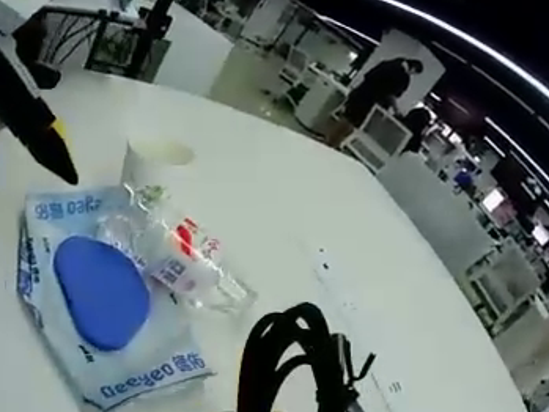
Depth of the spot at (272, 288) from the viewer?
Roughly 37.4 cm from the viewpoint.
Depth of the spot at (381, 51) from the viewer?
Roughly 501.4 cm from the viewpoint.
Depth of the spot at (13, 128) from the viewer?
Roughly 16.8 cm from the viewpoint.
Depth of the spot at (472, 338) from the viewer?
Roughly 63.1 cm from the viewpoint.
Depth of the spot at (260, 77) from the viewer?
Roughly 492.7 cm from the viewpoint.
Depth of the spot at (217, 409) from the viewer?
Roughly 22.0 cm from the viewpoint.
